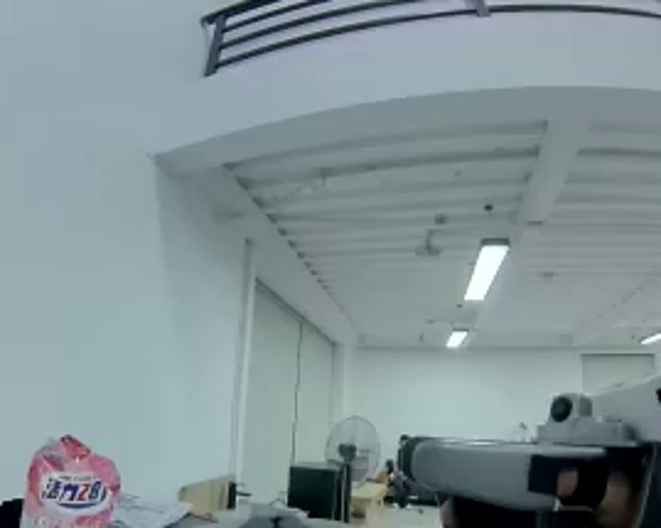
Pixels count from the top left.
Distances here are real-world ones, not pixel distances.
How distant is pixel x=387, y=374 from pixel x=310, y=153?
roughly 371 centimetres
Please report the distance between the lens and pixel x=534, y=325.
roughly 466 centimetres
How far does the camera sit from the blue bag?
not in view
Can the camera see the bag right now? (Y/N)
Y
